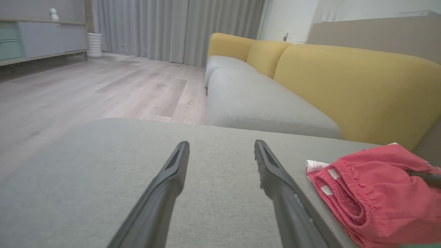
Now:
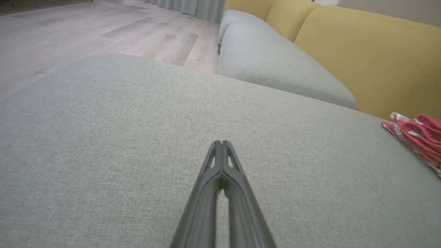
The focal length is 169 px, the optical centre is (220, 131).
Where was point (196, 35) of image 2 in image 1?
[185, 81]
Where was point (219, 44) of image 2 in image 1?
[206, 87]
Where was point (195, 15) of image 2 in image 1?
[183, 62]
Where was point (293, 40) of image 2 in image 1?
[272, 77]
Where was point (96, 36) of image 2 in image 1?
[91, 93]
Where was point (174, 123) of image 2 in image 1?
hidden
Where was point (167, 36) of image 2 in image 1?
[158, 85]
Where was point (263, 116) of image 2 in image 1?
[244, 166]
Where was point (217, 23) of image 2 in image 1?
[203, 68]
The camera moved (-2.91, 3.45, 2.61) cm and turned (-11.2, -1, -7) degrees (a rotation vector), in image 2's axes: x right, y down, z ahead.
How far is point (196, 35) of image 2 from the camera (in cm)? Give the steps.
In image 1: (185, 81)
Lens distortion: small
Without the rotation = (185, 81) rotated by (11.2, 1, 7) degrees = (194, 38)
Parallax in y = 38 - 35 = 3 px, too small to triangulate
Depth by eye ~ 211.1 cm
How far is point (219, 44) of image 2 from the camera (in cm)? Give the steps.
In image 1: (206, 87)
Lens distortion: small
Without the rotation = (206, 87) rotated by (11.2, 1, 7) degrees = (216, 48)
Parallax in y = 48 - 44 = 4 px, too small to triangulate
Depth by eye ~ 171.8 cm
